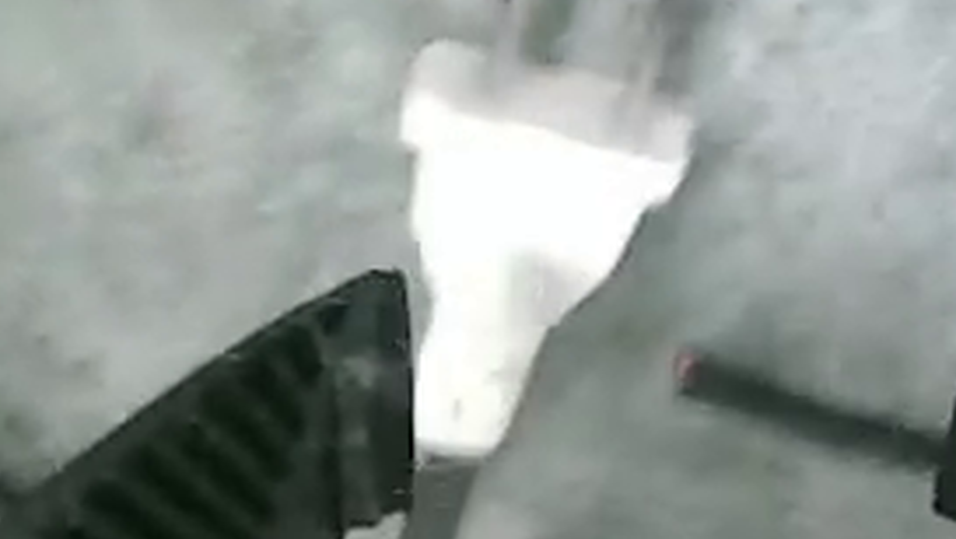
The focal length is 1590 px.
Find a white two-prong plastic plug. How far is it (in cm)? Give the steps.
Location: (541, 169)
Endpoints: (411, 203), (673, 191)
Size in pixels = sqrt((673 - 411)^2 + (203 - 191)^2) = 262 px
Physical size: about 2.6 cm
Distance = focal length * physical size / size in pixels = 1590 * 2.6 / 262 = 15.8 cm
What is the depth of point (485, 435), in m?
0.171
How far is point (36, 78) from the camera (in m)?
0.152
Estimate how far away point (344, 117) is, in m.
0.152
